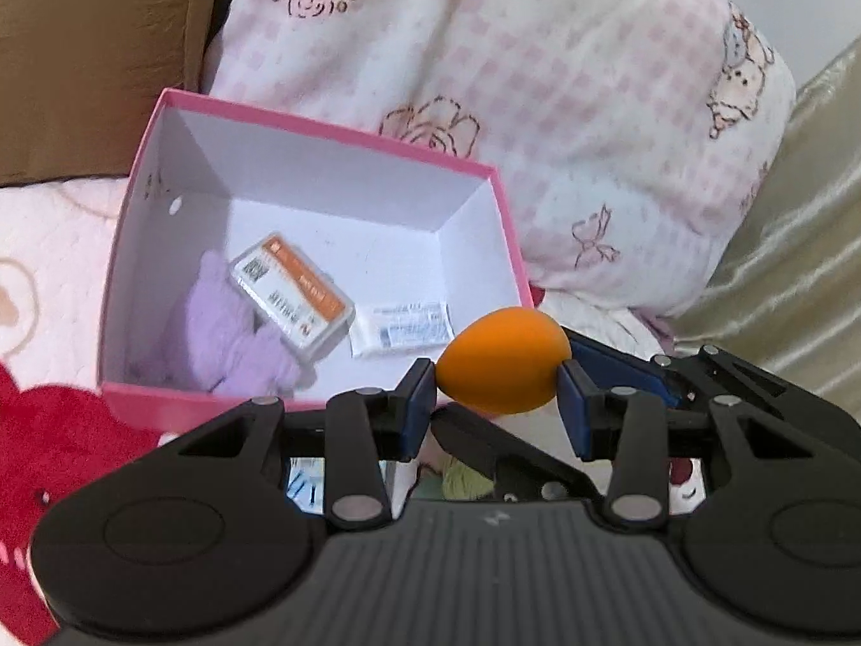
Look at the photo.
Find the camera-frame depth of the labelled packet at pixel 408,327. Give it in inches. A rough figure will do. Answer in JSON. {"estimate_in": 15}
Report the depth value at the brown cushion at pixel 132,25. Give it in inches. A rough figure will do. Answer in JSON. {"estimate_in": 9}
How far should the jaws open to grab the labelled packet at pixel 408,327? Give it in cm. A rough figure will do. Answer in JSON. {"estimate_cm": 4}
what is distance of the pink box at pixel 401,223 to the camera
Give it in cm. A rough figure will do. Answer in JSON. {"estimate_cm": 45}
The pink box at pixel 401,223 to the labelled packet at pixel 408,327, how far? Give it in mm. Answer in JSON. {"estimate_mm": 117}
